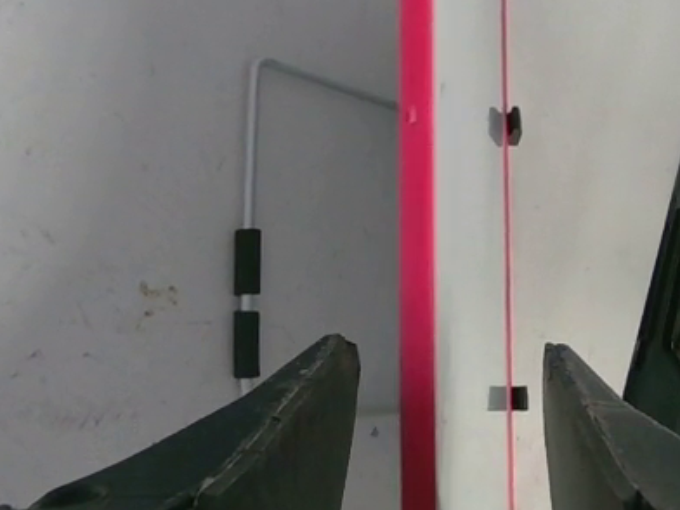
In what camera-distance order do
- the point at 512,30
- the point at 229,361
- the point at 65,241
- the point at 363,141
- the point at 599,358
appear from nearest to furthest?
the point at 65,241, the point at 229,361, the point at 363,141, the point at 512,30, the point at 599,358

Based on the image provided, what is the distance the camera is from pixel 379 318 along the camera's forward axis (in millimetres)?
368

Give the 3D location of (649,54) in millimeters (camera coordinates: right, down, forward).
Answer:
(270, -176, 623)

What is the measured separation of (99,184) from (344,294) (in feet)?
0.396

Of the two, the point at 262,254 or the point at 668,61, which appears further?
the point at 668,61

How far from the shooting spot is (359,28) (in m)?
0.375

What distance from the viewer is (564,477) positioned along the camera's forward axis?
10.4cm

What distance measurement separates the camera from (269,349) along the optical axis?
1.056 ft

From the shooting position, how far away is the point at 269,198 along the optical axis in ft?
1.079

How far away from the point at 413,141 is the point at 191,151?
184mm

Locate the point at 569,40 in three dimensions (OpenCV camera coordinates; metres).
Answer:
(0.166, -0.155, 0.526)

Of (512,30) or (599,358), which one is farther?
(599,358)

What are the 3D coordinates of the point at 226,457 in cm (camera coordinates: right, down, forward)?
(-1.3, 2.3, 9.0)

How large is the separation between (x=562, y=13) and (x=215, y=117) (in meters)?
0.316

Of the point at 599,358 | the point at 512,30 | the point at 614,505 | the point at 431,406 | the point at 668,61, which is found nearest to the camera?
the point at 614,505

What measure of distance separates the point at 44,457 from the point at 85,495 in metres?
0.196

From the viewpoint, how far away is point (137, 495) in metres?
0.078

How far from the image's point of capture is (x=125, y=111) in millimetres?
287

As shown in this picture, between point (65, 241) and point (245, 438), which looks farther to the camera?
point (65, 241)

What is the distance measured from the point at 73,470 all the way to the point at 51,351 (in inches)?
1.59

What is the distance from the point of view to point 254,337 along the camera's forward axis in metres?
0.314

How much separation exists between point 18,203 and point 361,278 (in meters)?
0.155

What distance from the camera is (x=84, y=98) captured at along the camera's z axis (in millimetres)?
278
